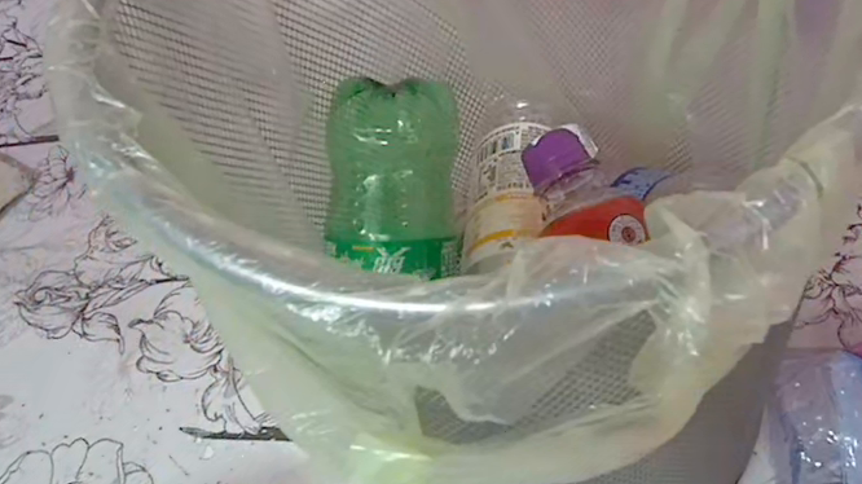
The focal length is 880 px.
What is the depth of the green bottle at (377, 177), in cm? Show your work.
True span ≈ 5.2 cm
Edges: (331, 177), (451, 177)
Span in the image = 451 − 331 = 120 px
Distance = focal length × true span ÷ span in the image = 880 × 5.2 ÷ 120 = 38.1 cm
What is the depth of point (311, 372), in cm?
21.2
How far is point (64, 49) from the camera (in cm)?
24.9
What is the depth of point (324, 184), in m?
0.397
